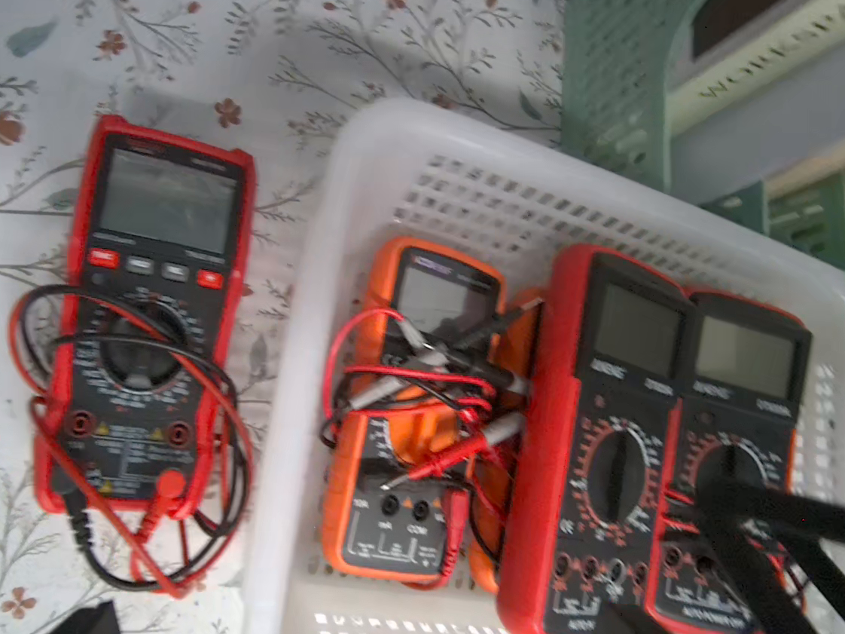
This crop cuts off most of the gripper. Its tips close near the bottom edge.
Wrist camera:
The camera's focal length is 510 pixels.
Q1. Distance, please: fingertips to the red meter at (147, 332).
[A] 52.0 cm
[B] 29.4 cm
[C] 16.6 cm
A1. C

